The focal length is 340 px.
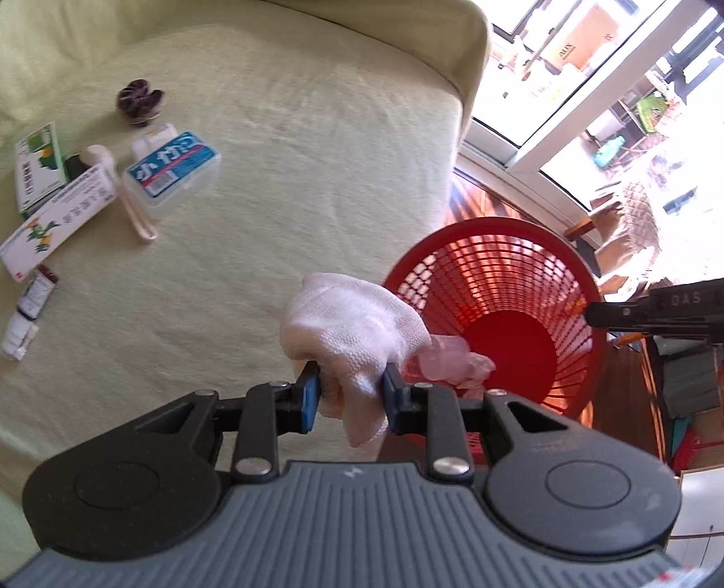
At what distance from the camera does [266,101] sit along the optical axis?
35.4 cm

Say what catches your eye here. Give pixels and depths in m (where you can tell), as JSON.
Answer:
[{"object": "boxes", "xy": [172, 170], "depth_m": 0.251}, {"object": "green cover", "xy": [281, 181], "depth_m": 0.320}, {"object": "dark scrunchie", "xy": [139, 102], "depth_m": 0.262}, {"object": "red mesh basket", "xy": [498, 235]}, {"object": "crumpled white cloth", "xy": [351, 326], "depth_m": 0.144}]

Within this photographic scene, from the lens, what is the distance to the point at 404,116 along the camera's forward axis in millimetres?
433

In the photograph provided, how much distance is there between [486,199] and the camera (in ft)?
3.292

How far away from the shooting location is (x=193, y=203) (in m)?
0.282

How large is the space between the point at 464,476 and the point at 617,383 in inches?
56.72

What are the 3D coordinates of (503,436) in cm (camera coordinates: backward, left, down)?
(-7.3, -3.7, 3.5)

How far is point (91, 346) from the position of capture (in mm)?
213

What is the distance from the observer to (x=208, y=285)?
0.863ft

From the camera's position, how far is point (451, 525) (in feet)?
0.151

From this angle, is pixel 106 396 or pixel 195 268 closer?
pixel 106 396

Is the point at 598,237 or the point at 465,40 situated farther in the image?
the point at 598,237

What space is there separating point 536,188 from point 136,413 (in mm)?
1272

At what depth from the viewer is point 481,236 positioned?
0.303 meters

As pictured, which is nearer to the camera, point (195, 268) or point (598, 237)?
point (195, 268)

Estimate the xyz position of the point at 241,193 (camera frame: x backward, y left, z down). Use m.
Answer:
(-0.302, 0.101, -0.093)

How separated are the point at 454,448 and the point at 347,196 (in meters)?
0.307

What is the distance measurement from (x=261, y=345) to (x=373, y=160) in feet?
0.799
